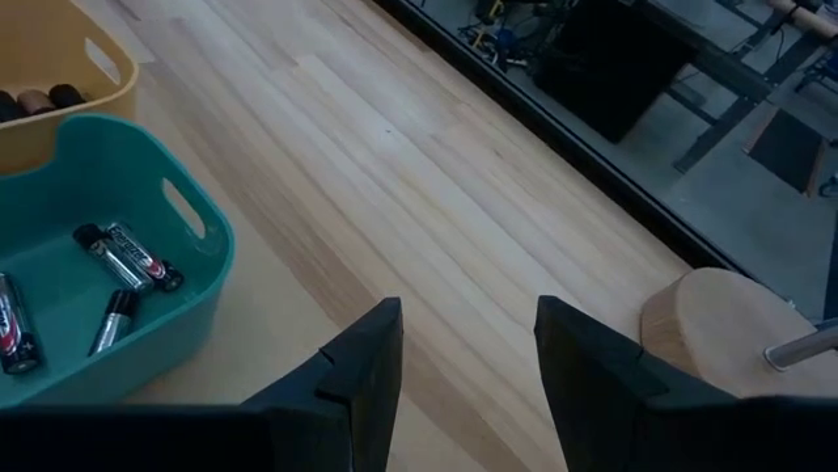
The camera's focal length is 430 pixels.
**From the camera's perspective on the wrist, up or down to point at the teal tray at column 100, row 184?**
Up

**From the wrist camera view, how far is the small battery at column 166, row 277 from the fingertips?**
6 inches

**Is the teal tray leftward or rightward of the gripper?**
Left

**Looking down the gripper's axis, how far ahead of the tips is the teal tray?**
4 inches

